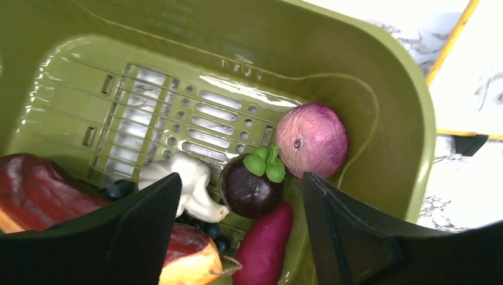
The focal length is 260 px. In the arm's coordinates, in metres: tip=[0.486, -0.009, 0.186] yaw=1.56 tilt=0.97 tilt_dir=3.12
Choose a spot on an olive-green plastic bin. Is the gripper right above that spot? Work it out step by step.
Olive-green plastic bin: pixel (385, 119)
Where the gripper would land: (243, 175)
Error right in the picture ≈ 0.106 m
Error up in the picture ≈ 0.041 m
Picture right, in the arm's axes = (cos(yaw), sin(yaw)) = (cos(1.56), sin(1.56)) = (0.011, 1.000)
Picture up, in the arm's axes = (-sin(yaw), cos(yaw)) = (-1.000, 0.011)
Move = error right × picture right + error up × picture up = 0.106 × (0.011, 1.000) + 0.041 × (-1.000, 0.011) = (-0.040, 0.106) m
Goal = tip + move = (0.486, -0.009) + (-0.040, 0.106) = (0.446, 0.097) m
Length of the move = √((-0.040)² + 0.106²) = 0.113 m
Lined up (within 0.02 m)? 0.113 ≥ 0.02, so no
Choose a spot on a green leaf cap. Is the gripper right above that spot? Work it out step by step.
Green leaf cap: pixel (255, 165)
Where the gripper would land: (243, 175)
Error right in the picture ≈ 0.012 m
Error up in the picture ≈ 0.009 m
Picture right, in the arm's axes = (cos(yaw), sin(yaw)) = (cos(1.56), sin(1.56)) = (0.011, 1.000)
Picture up, in the arm's axes = (-sin(yaw), cos(yaw)) = (-1.000, 0.011)
Move = error right × picture right + error up × picture up = 0.012 × (0.011, 1.000) + 0.009 × (-1.000, 0.011) = (-0.009, 0.012) m
Goal = tip + move = (0.486, -0.009) + (-0.009, 0.012) = (0.477, 0.003) m
Length of the move = √((-0.009)² + 0.012²) = 0.015 m
Lined up (within 0.02 m)? 0.015 < 0.02, so yes
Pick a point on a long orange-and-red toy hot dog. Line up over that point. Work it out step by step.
Long orange-and-red toy hot dog: pixel (35, 190)
Where the gripper would land: (243, 175)
Error right in the picture ≈ -0.186 m
Error up in the picture ≈ -0.014 m
Picture right, in the arm's axes = (cos(yaw), sin(yaw)) = (cos(1.56), sin(1.56)) = (0.011, 1.000)
Picture up, in the arm's axes = (-sin(yaw), cos(yaw)) = (-1.000, 0.011)
Move = error right × picture right + error up × picture up = -0.186 × (0.011, 1.000) + (-0.014) × (-1.000, 0.011) = (0.012, -0.186) m
Goal = tip + move = (0.486, -0.009) + (0.012, -0.186) = (0.498, -0.195) m
Length of the move = √(0.012² + (-0.186)²) = 0.186 m
Lined up already (within 0.02 m)? 0.186 ≥ 0.02, so no
